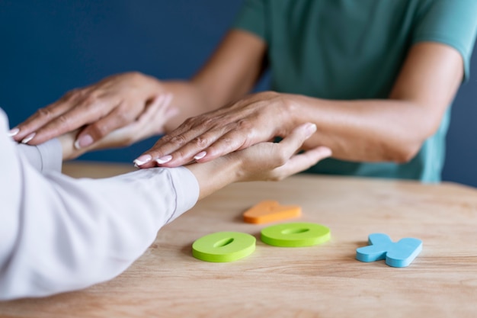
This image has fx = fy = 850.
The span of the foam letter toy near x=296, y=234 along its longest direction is 69 millimeters.
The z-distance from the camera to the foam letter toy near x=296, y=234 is 860 millimeters.
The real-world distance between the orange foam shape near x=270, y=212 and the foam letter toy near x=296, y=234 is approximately 80 millimeters.
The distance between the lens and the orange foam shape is 934 millimeters.
